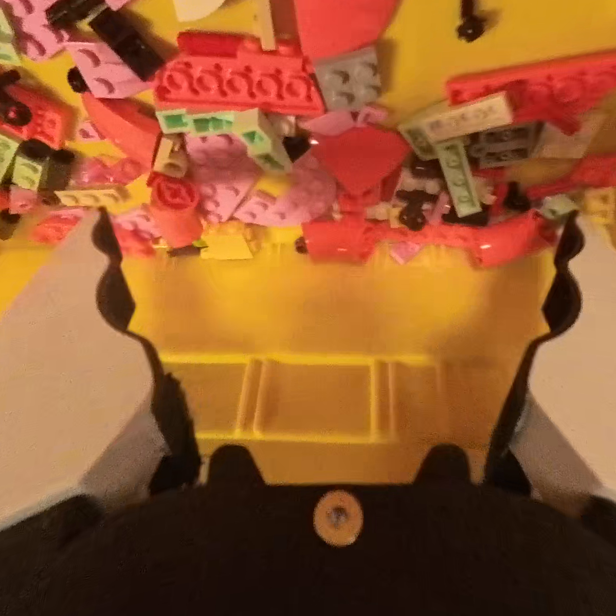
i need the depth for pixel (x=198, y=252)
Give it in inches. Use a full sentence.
Pixel (x=198, y=252) is at a depth of 7.2 inches.
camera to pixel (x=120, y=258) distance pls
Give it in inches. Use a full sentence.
The camera is separated from pixel (x=120, y=258) by 4.8 inches.
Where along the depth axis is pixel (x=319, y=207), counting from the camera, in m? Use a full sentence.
In camera coordinates, pixel (x=319, y=207) has a depth of 0.151 meters.
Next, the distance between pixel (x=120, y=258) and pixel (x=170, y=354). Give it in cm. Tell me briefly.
Straight-line distance, pixel (x=120, y=258) to pixel (x=170, y=354): 5.6 centimeters.
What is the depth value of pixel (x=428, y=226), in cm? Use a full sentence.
Pixel (x=428, y=226) sits 15.4 centimeters from the camera.
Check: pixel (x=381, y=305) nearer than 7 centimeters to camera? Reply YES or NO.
NO.
